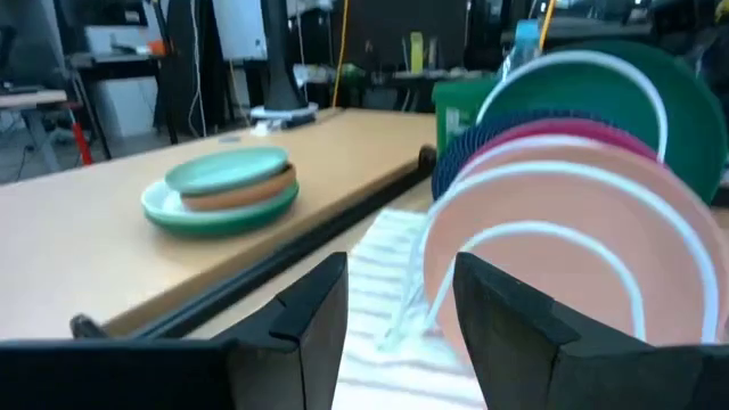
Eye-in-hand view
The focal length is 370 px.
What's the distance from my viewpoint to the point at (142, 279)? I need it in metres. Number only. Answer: 0.464
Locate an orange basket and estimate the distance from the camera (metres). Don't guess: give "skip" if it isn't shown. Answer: skip
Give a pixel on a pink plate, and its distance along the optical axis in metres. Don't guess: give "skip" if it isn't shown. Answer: (570, 263), 0.240 meters
